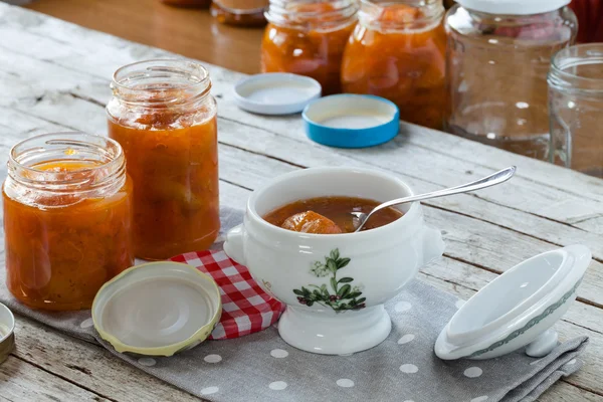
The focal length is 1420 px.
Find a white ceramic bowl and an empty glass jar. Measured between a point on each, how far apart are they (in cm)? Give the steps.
White ceramic bowl: pixel (333, 260), depth ≈ 81.7 cm
Empty glass jar: pixel (577, 109), depth ≈ 115.7 cm
Offset across the image ≈ 23.4 cm
Depth offset = 115.7 - 81.7 = 34.0 cm
Distance = √(offset across the image² + depth offset²) = √(23.4² + 34.0²) = 41.3 cm
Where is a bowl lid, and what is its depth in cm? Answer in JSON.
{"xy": [517, 308], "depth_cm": 82.3}
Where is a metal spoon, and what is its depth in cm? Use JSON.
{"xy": [436, 194], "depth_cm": 86.6}
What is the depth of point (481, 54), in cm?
123.9
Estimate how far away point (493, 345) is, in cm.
82.0
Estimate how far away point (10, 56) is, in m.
1.365
